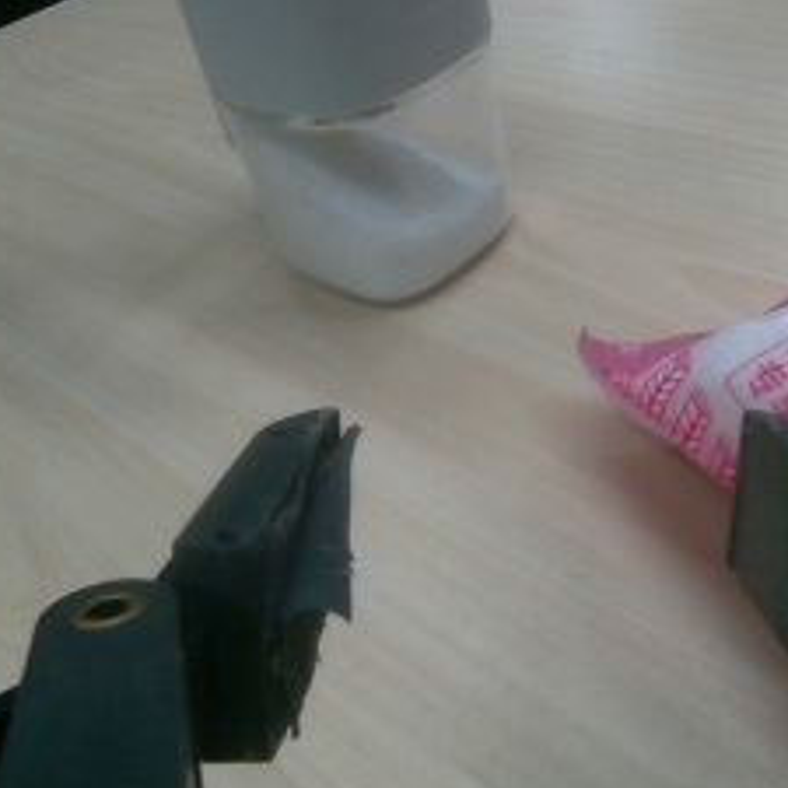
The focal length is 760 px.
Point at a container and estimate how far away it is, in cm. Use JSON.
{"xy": [348, 68], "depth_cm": 19.6}
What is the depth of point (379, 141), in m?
0.216
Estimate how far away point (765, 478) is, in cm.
9.4
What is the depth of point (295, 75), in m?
0.197
